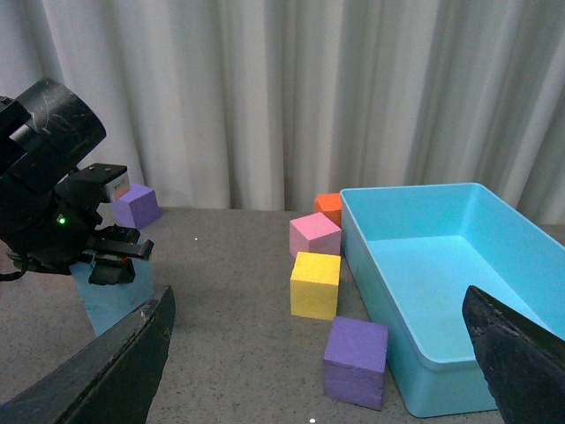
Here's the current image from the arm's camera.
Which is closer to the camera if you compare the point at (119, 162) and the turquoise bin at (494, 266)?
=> the turquoise bin at (494, 266)
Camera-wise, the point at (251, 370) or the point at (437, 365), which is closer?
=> the point at (437, 365)
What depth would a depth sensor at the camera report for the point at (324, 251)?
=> 52.5 centimeters
